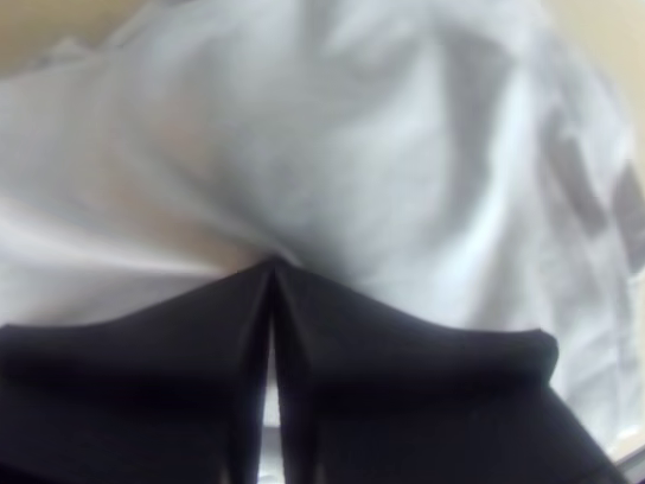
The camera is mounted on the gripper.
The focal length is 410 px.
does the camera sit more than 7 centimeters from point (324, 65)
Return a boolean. true
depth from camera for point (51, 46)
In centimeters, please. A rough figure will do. 16 centimeters or so.
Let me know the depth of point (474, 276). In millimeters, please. About 160 millimeters.
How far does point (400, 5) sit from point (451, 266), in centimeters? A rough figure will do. Roughly 12 centimeters.
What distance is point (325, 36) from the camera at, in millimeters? Depth: 162 millimeters.
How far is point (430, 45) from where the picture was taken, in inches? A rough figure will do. Maybe 7 inches.
